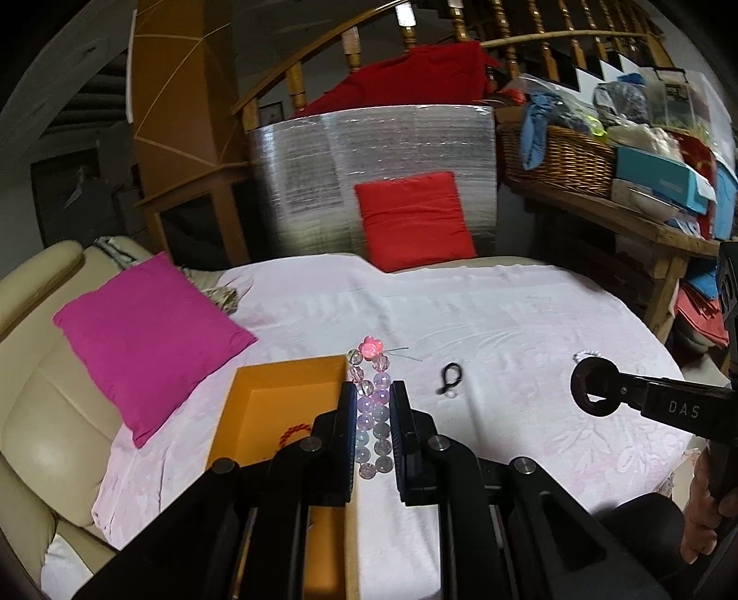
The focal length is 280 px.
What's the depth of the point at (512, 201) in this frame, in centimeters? About 109.2 centimeters
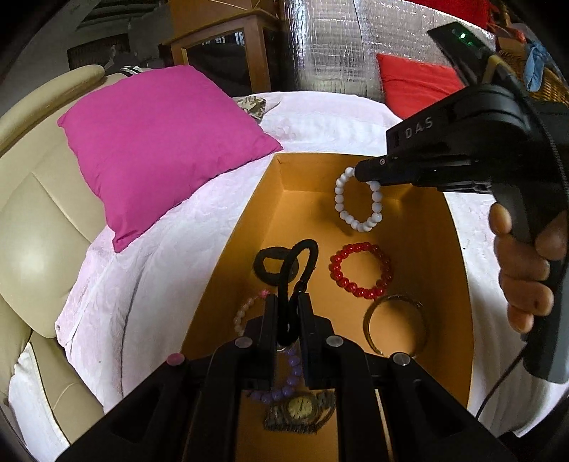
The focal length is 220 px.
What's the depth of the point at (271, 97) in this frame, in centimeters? About 53.8 centimeters
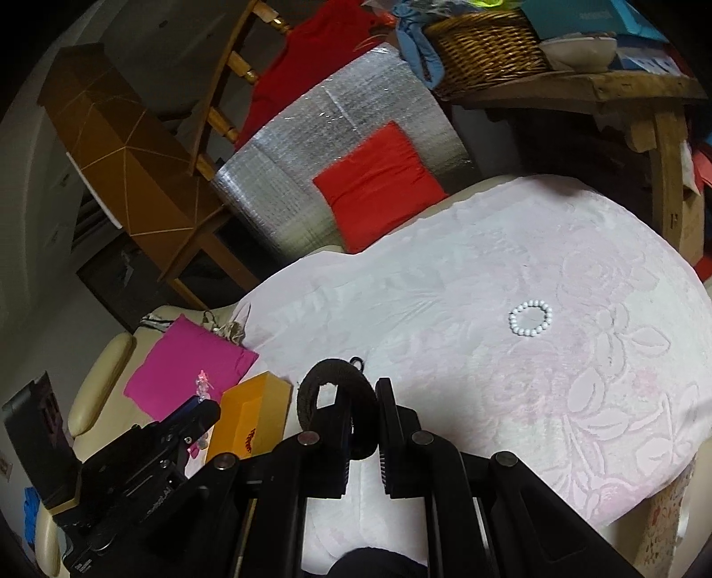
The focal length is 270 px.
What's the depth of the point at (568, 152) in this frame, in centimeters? About 59.2 centimeters
